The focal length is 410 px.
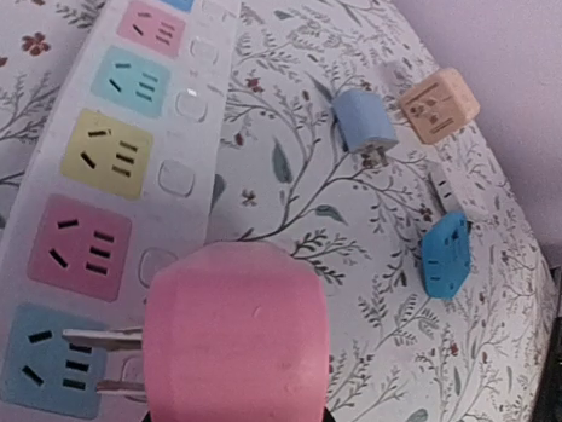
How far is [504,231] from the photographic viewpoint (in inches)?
17.66

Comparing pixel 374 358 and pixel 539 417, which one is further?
pixel 539 417

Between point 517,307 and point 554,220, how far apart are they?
0.238m

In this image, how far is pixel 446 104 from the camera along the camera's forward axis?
0.355 metres

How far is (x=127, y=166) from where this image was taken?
146 millimetres

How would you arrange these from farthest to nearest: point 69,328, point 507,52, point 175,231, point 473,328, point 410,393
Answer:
point 507,52 > point 473,328 > point 410,393 > point 175,231 > point 69,328

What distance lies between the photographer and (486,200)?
443mm

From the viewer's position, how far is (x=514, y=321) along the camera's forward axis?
0.388 metres

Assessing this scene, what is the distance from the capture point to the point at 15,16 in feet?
0.581

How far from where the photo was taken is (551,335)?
45.7cm

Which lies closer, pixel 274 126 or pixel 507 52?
pixel 274 126

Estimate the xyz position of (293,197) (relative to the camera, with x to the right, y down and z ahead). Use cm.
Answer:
(0.7, -0.8, 24.9)

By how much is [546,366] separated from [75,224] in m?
0.526

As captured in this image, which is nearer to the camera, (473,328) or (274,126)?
(274,126)

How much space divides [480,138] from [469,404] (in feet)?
1.171

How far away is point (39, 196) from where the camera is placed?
0.120 metres

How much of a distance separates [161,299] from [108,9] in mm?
171

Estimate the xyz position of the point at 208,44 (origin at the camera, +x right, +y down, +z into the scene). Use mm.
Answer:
(-37, -90, 206)

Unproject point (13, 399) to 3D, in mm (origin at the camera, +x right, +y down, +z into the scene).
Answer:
(-74, 53, 90)

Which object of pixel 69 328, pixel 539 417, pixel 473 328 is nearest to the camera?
pixel 69 328

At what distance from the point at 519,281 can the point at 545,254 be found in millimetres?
215

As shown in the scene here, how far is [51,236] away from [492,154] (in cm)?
55.7

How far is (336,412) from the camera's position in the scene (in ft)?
0.687
